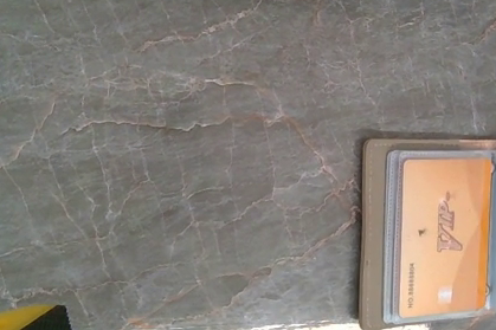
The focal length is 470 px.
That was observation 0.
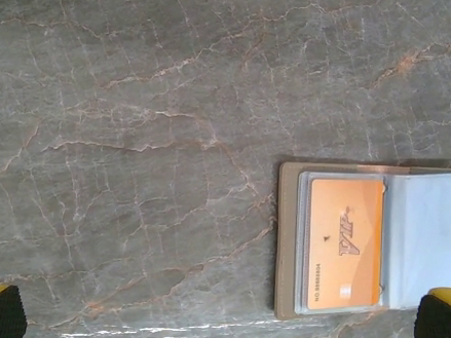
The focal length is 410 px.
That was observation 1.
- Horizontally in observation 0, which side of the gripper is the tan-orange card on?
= right
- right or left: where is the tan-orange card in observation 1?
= right
